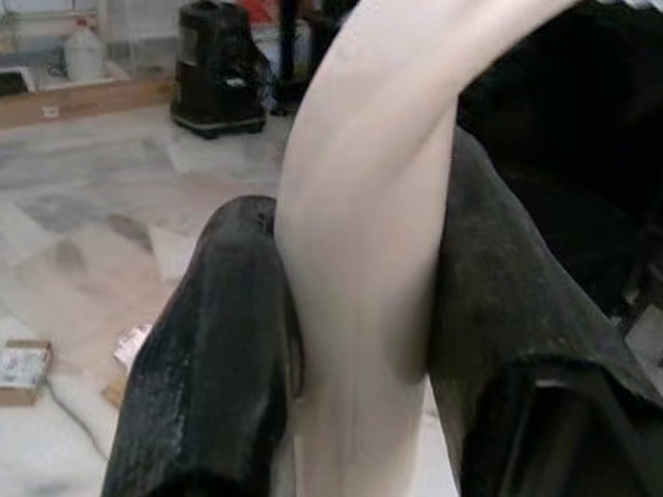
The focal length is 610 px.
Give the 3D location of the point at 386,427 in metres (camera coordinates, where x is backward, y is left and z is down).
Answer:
(-0.090, -0.008, 0.026)

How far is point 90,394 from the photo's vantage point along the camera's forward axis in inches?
40.92

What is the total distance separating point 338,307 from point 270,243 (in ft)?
0.039

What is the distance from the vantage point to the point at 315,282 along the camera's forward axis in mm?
73

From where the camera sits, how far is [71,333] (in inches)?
45.61

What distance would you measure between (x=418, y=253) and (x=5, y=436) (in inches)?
42.13

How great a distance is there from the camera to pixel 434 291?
7.5cm

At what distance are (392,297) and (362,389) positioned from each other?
1.7 cm

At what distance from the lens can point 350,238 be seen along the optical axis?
67 millimetres

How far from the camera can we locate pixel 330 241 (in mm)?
68

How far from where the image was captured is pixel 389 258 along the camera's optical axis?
0.226 ft

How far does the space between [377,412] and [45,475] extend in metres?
0.980

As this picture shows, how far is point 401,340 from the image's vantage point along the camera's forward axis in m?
0.077

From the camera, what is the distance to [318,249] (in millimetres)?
70

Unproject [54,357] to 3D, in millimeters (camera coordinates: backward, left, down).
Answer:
(-1101, 513, 201)

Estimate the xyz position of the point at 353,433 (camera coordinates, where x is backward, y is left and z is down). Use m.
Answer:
(-0.088, -0.003, 0.026)
